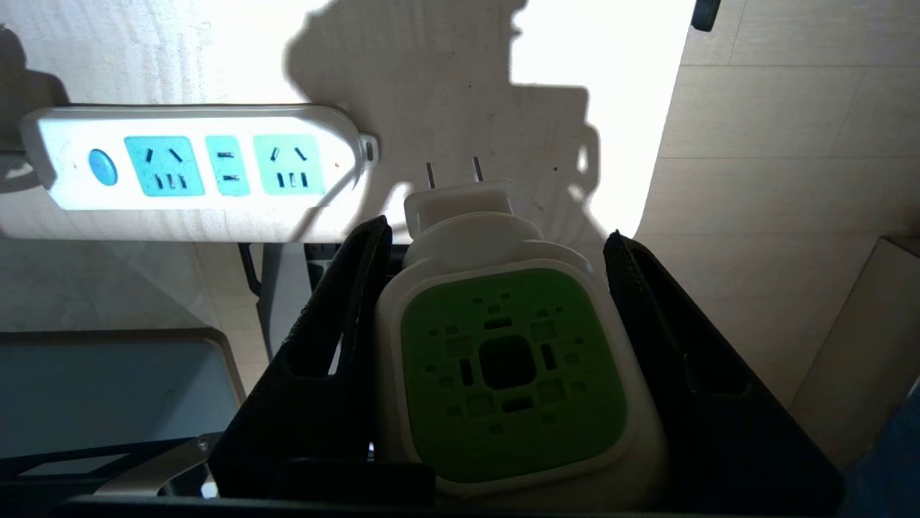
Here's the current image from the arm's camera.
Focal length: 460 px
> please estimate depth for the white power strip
26.7cm
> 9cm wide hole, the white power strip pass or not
yep
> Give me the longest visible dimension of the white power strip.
20.5cm
